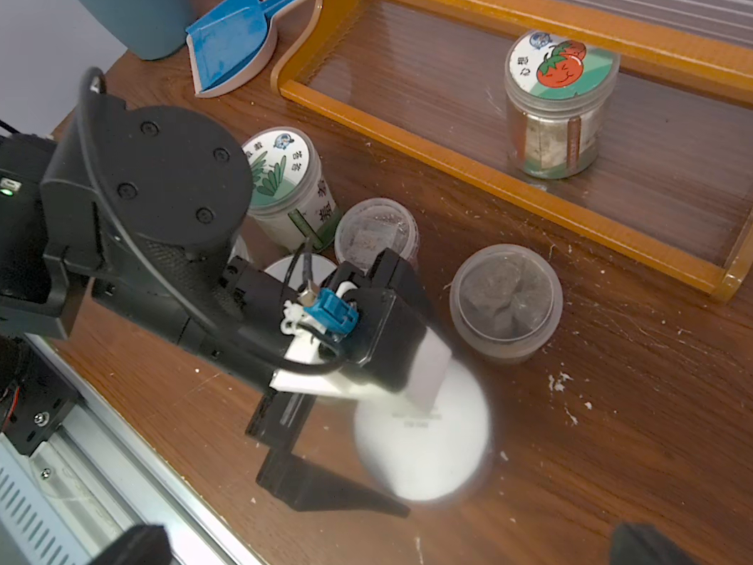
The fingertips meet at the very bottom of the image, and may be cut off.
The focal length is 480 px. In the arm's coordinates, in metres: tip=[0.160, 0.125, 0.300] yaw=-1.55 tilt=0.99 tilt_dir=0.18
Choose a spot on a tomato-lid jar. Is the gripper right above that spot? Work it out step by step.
Tomato-lid jar: at (558, 110)
Going straight down, the gripper lands at: (449, 559)
Offset right in the picture: about 0.110 m
Offset up in the picture: about 0.277 m
Picture right, in the arm's axes = (cos(yaw), sin(yaw)) = (cos(-1.55), sin(-1.55)) = (0.021, -1.000)
Picture up, in the arm's axes = (-sin(yaw), cos(yaw)) = (1.000, 0.021)
Move = offset right * picture right + offset up * picture up = 0.110 * (0.021, -1.000) + 0.277 * (1.000, 0.021) = (0.279, -0.104) m
Goal = tip + move = (0.160, 0.125) + (0.279, -0.104) = (0.439, 0.021) m
Distance to move = sqrt(0.279^2 + (-0.104)^2) = 0.298 m
Lined up (within 0.02 m)? 0.298 >= 0.02, so no
